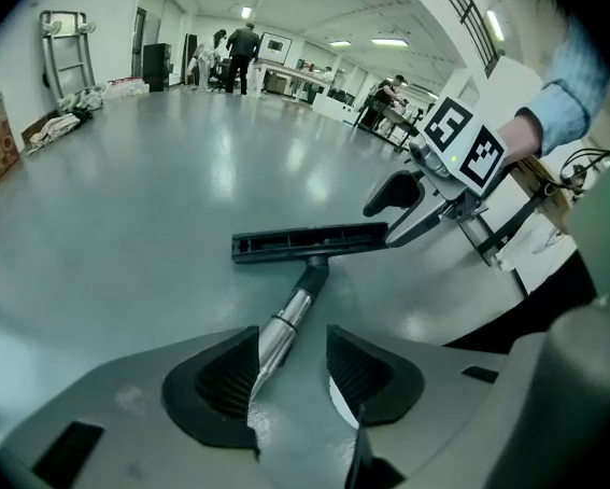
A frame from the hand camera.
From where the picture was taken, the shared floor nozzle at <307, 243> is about 10.4 inches away.
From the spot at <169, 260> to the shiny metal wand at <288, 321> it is 8.2 inches.
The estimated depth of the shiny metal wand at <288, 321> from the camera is 7.8 inches.
